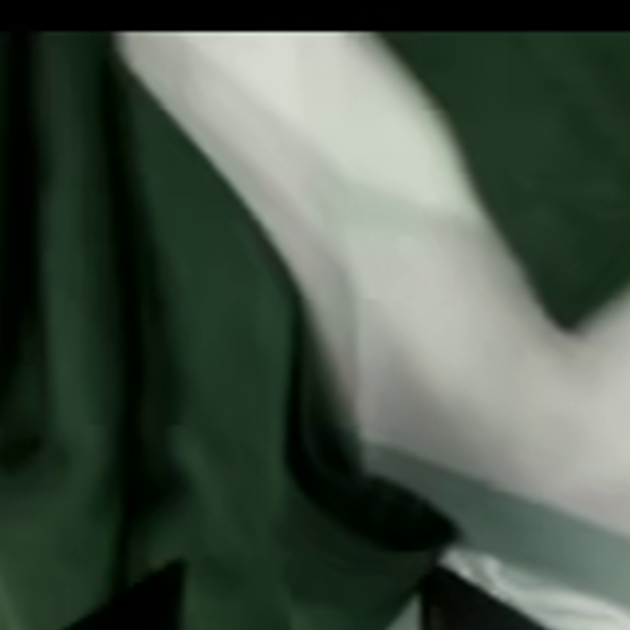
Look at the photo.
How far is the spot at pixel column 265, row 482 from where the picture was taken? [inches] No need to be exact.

7

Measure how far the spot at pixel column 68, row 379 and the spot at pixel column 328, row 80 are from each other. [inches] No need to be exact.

4

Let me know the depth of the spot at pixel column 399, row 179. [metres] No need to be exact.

0.13

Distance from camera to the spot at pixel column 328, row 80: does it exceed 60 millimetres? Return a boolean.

True

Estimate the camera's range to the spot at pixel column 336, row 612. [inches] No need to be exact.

7

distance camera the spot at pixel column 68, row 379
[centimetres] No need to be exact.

20

